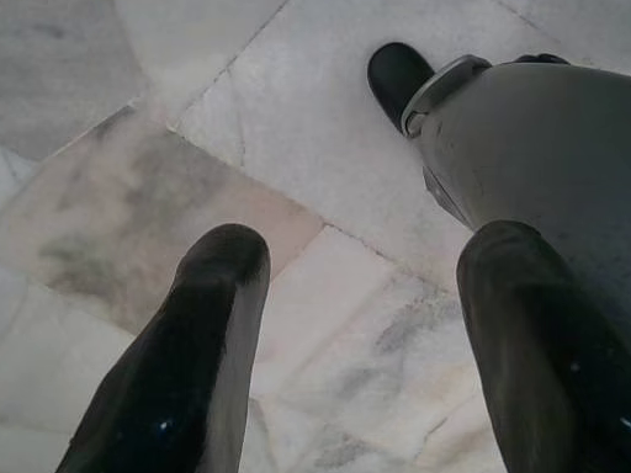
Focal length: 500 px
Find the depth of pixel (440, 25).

About 0.53 metres.

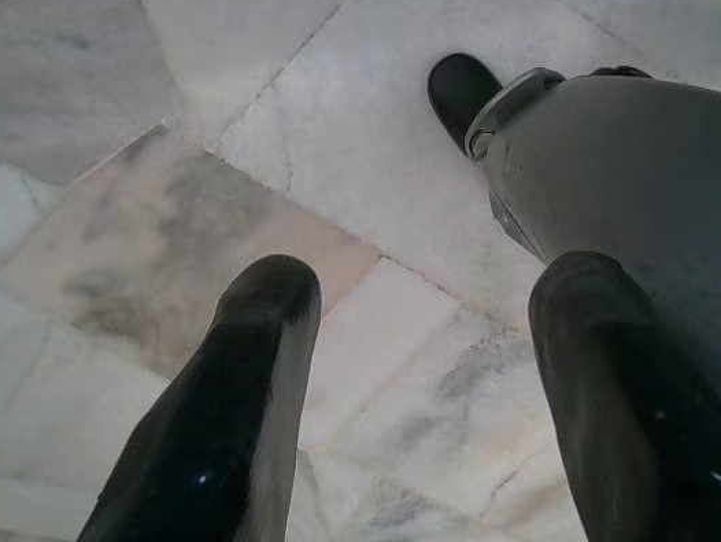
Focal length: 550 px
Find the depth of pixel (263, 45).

About 0.54 metres.

